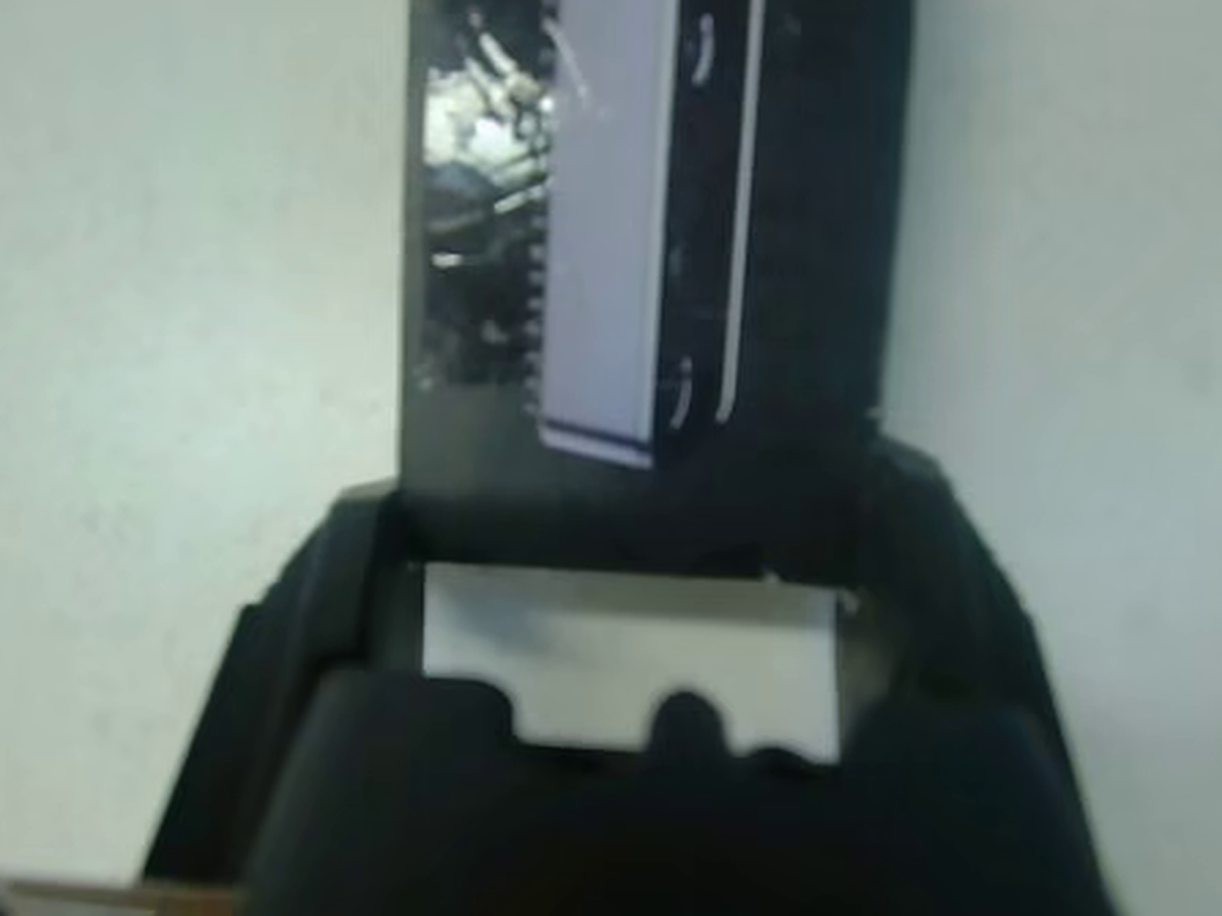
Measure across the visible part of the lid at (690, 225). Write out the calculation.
Physical span ≈ 5.8 cm
Edges: (408, 214), (892, 233)
Span in pixels = √((892 − 408)² + (233 − 214)²) = 484 px
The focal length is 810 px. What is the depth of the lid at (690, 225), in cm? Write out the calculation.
Depth = focal length × physical span / span in pixels = 810 × 5.8 / 484 = 9.7 cm
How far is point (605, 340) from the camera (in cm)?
9.5
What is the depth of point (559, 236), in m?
0.10
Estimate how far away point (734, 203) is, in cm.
9.4
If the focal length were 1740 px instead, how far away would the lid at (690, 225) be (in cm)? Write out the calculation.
Depth = focal length × physical span / span in pixels = 1740 × 5.8 / 484 = 20.9 cm
